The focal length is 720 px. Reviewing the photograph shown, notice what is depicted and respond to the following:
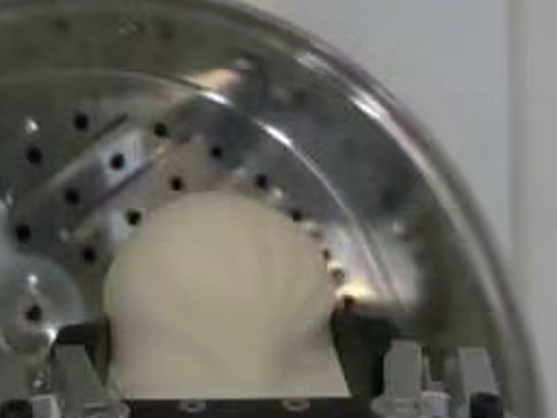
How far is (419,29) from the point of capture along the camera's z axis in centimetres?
57.1

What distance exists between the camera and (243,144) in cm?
32.1

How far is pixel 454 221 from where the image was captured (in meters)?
0.29

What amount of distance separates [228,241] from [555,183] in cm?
40.9

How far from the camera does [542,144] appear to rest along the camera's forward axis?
0.58 m

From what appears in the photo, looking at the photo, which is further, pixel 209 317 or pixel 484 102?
pixel 484 102

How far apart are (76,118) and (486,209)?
37.0 cm

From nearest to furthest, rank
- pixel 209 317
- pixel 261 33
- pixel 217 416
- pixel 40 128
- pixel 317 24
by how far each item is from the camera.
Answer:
pixel 217 416
pixel 209 317
pixel 261 33
pixel 40 128
pixel 317 24

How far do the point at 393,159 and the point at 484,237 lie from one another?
0.152 feet

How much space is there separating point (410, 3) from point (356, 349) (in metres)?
0.42

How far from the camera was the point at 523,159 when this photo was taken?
59.3cm

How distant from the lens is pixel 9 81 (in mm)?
276

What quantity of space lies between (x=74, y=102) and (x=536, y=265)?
0.41 metres

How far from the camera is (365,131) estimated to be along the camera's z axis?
0.947 ft

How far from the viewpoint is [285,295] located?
227mm

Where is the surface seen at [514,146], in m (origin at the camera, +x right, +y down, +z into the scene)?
(0.187, -0.051, 0.595)

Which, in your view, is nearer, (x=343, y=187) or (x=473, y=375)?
(x=473, y=375)

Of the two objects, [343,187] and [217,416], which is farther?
[343,187]

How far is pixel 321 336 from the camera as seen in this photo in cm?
23.3

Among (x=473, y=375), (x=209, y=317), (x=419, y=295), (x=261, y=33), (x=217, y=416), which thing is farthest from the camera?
(x=419, y=295)

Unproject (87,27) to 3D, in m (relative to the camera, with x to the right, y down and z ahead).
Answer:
(-0.069, -0.066, 0.249)

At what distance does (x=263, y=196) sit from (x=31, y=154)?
0.10m

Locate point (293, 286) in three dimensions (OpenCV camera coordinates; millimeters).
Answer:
(4, 24, 230)
